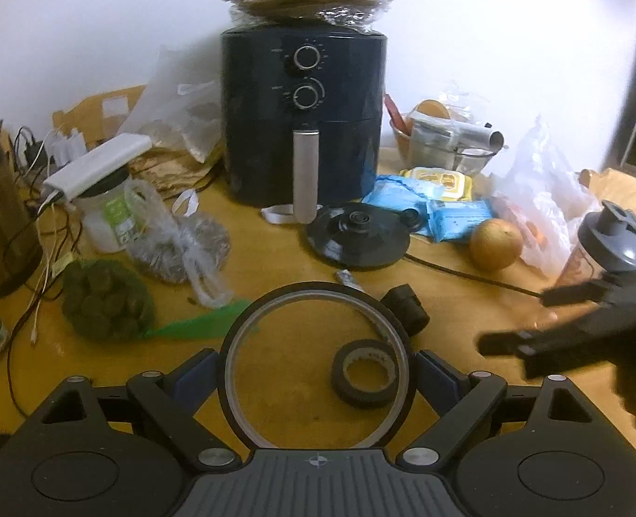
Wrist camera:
[INFO] estimated depth of point x=294, y=364: 23.0cm
[INFO] black tape roll in frame: YES
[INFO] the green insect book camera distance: green insect book not found
